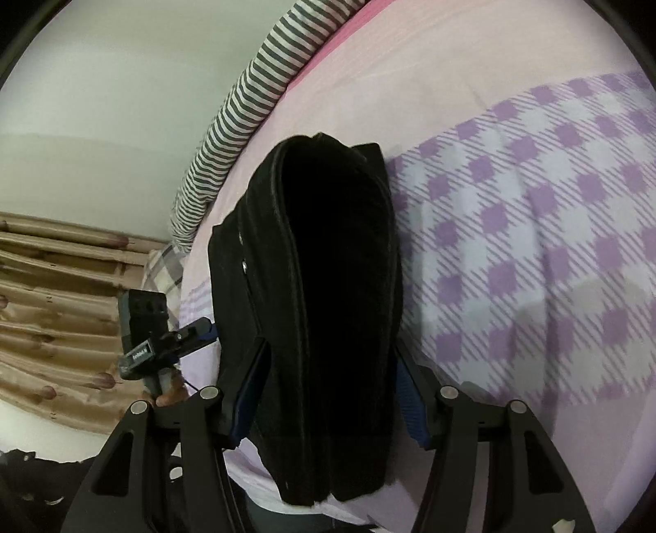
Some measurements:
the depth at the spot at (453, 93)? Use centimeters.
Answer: Its depth is about 10.3 cm.
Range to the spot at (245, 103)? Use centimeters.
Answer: Close to 33.5 cm.
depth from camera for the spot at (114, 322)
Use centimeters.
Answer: 92.3 cm or so.
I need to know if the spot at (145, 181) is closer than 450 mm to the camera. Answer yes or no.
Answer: no
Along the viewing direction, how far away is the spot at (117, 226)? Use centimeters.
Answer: Roughly 91.5 cm.
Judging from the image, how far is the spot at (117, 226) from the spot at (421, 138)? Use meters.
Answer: Best guess: 1.363 m.
